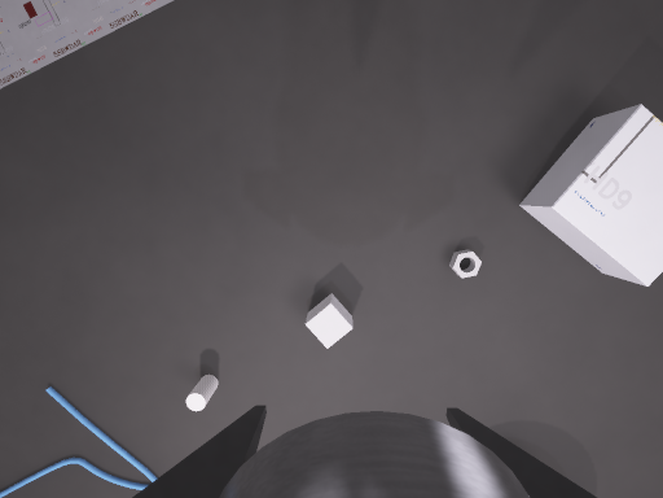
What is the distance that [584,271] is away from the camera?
0.269m

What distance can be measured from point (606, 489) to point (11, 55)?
5.619 feet

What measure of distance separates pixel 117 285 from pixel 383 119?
0.836 ft

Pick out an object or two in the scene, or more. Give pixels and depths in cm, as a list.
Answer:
- nut (470, 269): 26.5 cm
- cap (202, 393): 26.6 cm
- cube (329, 320): 25.3 cm
- box (609, 195): 21.8 cm

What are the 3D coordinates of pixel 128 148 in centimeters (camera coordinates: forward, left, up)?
(26.2, 15.8, 7.8)

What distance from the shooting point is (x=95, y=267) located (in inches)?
10.95

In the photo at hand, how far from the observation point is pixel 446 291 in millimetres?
274

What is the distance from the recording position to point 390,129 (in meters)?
0.255

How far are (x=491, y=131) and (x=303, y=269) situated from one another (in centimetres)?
17.9

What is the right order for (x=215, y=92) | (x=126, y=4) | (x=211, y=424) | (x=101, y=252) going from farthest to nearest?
(x=126, y=4) → (x=211, y=424) → (x=101, y=252) → (x=215, y=92)

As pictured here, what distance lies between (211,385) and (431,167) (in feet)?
0.824

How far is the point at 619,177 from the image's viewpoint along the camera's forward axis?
216 mm

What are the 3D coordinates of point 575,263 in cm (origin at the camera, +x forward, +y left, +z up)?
(26.8, -19.5, -1.2)

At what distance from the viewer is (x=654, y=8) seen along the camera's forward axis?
23.8cm

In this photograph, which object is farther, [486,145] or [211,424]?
[211,424]

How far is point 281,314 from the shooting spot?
28.1 centimetres

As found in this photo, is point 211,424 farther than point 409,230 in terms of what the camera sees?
Yes

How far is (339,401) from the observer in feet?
0.958
